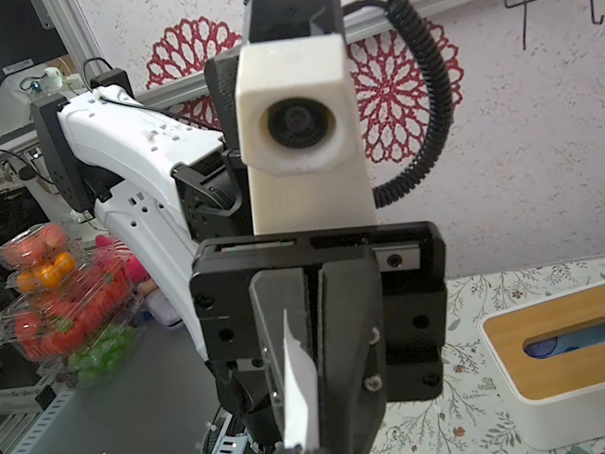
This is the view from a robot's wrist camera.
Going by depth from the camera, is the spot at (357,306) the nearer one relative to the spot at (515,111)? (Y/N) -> Y.
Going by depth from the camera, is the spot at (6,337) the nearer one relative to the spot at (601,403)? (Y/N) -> N.
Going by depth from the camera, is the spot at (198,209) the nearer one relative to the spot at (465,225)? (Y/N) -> Y.
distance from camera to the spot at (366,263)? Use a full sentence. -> Measured from the camera, the spot at (366,263) is 15.8 cm away.
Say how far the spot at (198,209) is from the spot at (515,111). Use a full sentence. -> From the spot at (198,209) to the spot at (515,111) it is 50.3 cm.
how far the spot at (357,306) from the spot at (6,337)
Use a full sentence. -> The segment joining the spot at (357,306) and the spot at (6,337) has a length of 79.1 cm.
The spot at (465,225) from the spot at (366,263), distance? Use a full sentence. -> In the real scene, the spot at (465,225) and the spot at (366,263) are separated by 60.8 cm, point to point.
